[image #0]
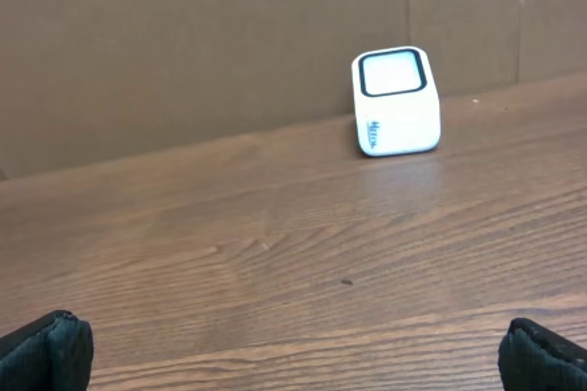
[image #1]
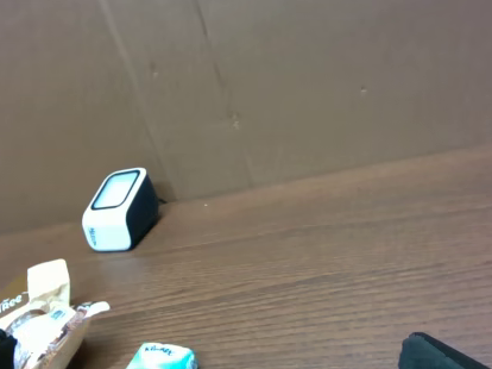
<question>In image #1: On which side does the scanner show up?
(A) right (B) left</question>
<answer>B</answer>
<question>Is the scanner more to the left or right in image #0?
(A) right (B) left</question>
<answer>A</answer>
